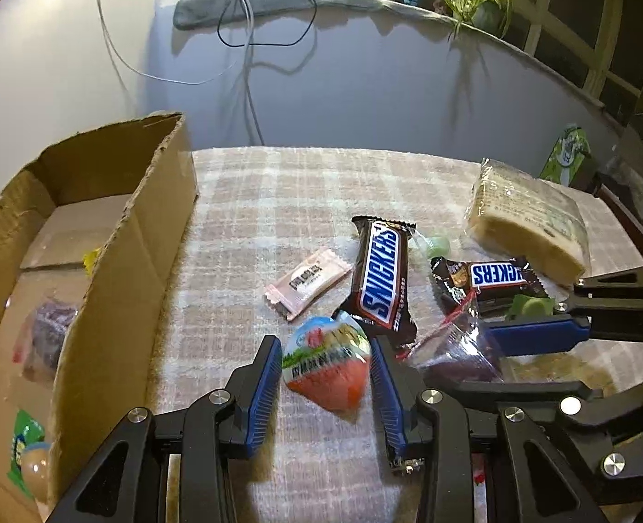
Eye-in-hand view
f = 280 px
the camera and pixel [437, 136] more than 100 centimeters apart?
no
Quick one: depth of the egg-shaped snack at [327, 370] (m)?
0.105 meters
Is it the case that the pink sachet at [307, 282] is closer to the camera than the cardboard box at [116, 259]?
no
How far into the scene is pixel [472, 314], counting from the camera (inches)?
4.4 inches
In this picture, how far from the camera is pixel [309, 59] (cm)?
48.7 centimeters
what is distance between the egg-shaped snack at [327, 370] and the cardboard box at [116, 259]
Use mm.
89 millimeters
